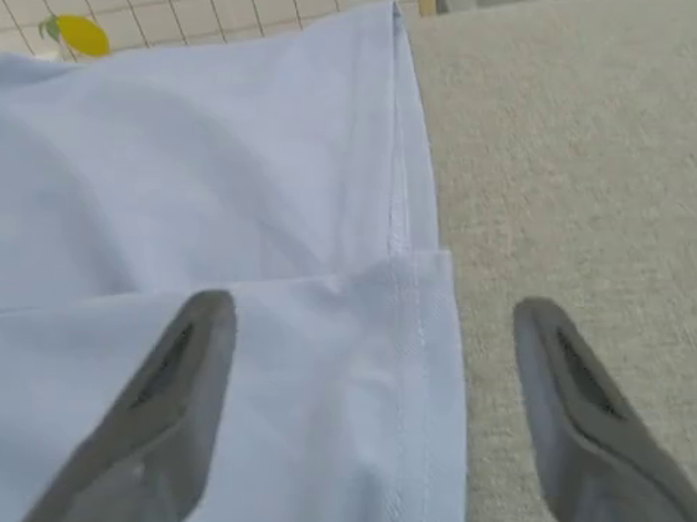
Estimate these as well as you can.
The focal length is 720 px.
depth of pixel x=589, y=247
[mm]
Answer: ~232 mm
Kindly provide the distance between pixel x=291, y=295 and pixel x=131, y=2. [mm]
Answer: ~775 mm
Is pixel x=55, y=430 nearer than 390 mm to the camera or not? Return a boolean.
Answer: true
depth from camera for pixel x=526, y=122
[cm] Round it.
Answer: ~29 cm
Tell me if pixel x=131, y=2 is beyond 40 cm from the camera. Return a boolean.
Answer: true
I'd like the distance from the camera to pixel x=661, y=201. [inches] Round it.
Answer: ~10 in
